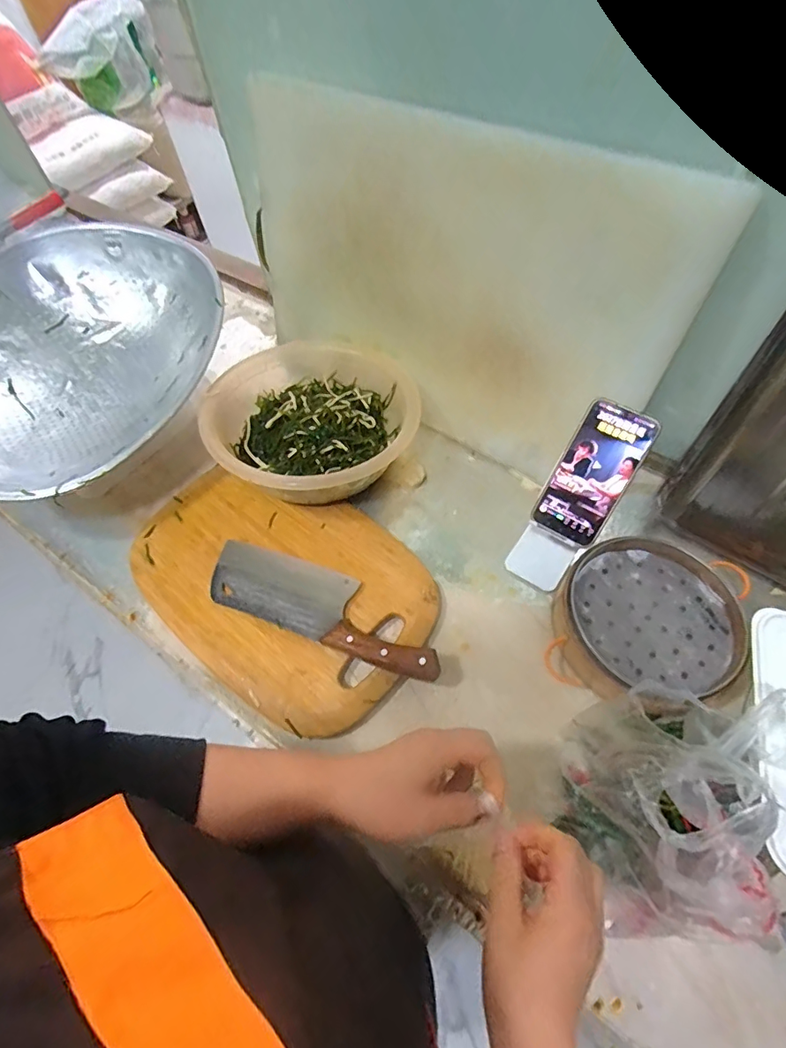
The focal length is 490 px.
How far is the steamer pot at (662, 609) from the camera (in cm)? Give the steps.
Edges: (551, 618), (745, 618)
Real span across the view ≈ 20.1 cm
Span in the image = 745 - 551 = 194 px
Depth = focal length · real span / span in the image = 490 · 20.1 / 194 = 50.8 cm
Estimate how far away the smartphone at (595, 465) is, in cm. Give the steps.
Edges: (631, 410), (556, 538)
Real span across the view ≈ 15.3 cm
Span in the image = √((631 - 556)² + (538 - 410)²) = 148 px
Depth = focal length · real span / span in the image = 490 · 15.3 / 148 = 50.7 cm
